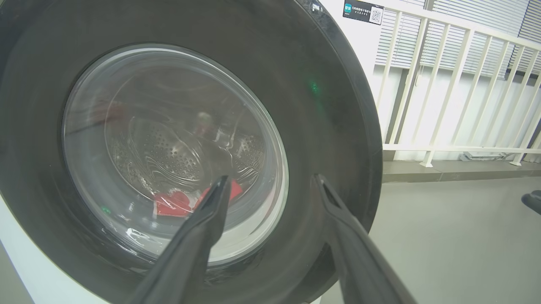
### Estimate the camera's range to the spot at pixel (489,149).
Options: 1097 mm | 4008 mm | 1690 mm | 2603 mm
1690 mm

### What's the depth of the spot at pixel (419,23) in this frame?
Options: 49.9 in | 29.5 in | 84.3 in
49.9 in

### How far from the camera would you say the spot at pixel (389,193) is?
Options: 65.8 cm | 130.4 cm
130.4 cm

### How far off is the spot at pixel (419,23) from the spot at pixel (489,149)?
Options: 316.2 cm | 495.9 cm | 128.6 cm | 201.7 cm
128.6 cm

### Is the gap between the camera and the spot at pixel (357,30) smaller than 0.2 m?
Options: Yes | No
No

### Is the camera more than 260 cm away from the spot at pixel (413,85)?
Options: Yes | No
No

